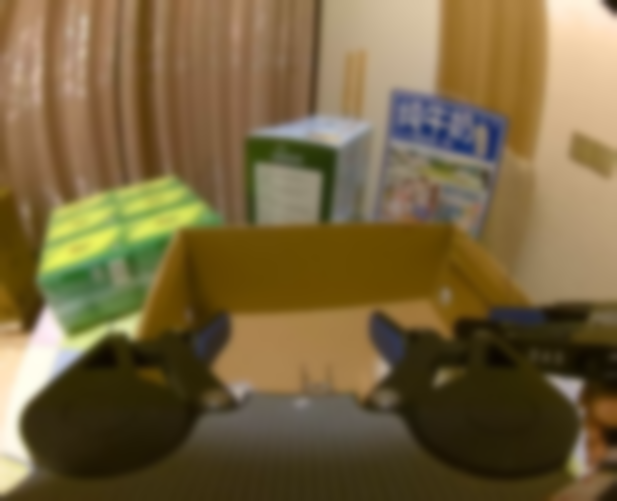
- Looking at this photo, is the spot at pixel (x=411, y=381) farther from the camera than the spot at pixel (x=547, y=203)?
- No.
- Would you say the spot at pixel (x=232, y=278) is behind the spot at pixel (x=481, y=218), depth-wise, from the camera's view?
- No.
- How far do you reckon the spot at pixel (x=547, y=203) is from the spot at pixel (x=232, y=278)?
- 37.6 inches.
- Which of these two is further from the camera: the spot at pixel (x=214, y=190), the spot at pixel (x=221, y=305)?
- The spot at pixel (x=214, y=190).
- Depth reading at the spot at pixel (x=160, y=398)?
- 2.2 inches.
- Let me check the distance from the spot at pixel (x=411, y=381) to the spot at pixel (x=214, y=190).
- 52.9 inches.
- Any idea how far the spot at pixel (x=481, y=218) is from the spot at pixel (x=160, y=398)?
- 23.2 inches.
